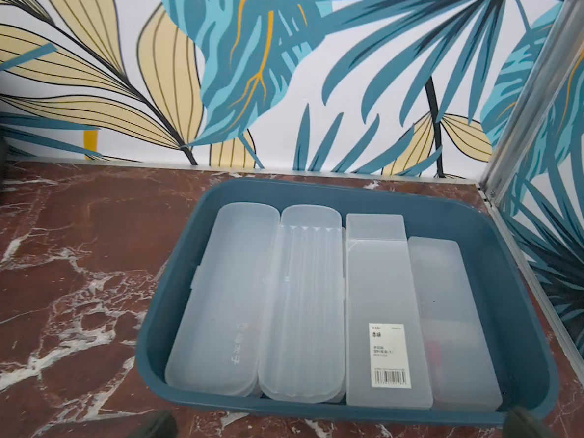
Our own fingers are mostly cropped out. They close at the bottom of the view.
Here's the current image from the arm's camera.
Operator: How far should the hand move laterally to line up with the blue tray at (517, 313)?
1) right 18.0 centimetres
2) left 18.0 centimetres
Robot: 1)
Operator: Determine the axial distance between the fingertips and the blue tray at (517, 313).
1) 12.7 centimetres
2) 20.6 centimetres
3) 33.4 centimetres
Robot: 2)
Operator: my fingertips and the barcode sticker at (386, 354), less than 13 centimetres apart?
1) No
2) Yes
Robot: 1)
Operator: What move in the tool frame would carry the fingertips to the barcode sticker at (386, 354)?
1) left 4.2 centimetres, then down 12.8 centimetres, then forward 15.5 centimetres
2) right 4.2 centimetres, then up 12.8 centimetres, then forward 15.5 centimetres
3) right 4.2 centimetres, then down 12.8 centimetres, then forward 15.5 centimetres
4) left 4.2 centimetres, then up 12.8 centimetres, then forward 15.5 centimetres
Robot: 3)
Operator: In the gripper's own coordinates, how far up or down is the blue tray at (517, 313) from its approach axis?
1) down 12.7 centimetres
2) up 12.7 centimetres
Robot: 1)
